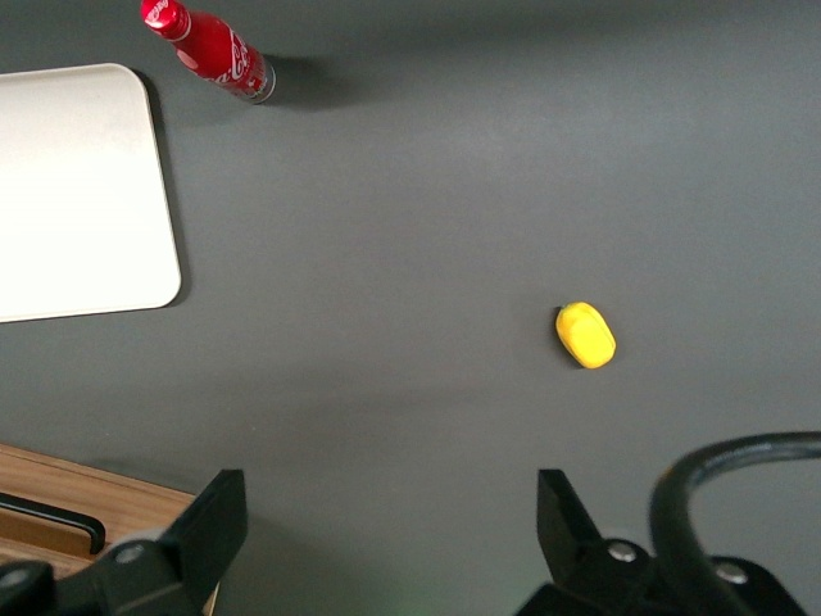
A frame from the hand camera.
What is the distance between the camera and the bottle? In centimetres, please. 41.1 cm.
With depth held fixed, what translation aligns the gripper with the bottle? In centimetres, please. Left by 16.3 cm; up by 23.5 cm.
